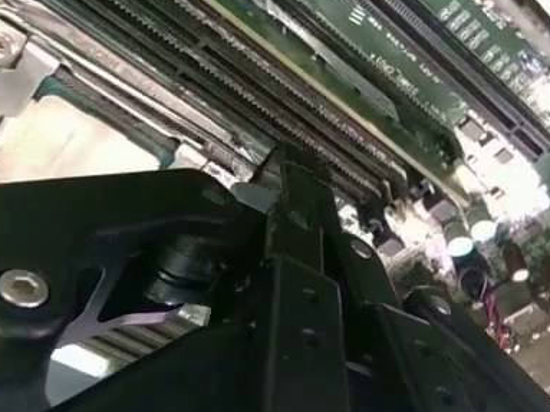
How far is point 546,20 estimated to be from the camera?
0.255ft

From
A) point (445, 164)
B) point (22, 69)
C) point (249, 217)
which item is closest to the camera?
point (249, 217)

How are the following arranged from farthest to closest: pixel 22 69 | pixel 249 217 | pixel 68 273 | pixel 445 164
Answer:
pixel 445 164 → pixel 22 69 → pixel 249 217 → pixel 68 273

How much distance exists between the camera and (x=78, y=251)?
8.3 centimetres

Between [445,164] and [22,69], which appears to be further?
[445,164]

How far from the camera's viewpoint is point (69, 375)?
24.1cm

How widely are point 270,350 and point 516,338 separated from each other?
161 mm

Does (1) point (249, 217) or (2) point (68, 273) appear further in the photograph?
(1) point (249, 217)

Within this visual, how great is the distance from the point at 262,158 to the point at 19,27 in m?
0.077

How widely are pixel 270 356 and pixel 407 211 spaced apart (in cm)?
10.5

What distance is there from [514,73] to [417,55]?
0.096 ft

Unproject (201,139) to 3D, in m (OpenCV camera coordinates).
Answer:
(-0.022, -0.020, 0.171)

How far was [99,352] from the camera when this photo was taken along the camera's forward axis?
0.244 m

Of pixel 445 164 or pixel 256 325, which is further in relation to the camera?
pixel 445 164

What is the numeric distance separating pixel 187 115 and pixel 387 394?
10.5cm

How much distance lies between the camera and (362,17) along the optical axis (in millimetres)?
150

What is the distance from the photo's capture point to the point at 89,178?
10.1 centimetres

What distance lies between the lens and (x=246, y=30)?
0.492ft

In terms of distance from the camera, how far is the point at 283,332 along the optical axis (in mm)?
82

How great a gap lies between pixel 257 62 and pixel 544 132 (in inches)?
3.32

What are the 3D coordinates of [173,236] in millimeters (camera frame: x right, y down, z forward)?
(-19, 6, 107)

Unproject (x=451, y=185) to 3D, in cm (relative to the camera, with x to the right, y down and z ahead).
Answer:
(5.1, -0.6, 16.7)

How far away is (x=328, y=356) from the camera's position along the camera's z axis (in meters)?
0.082
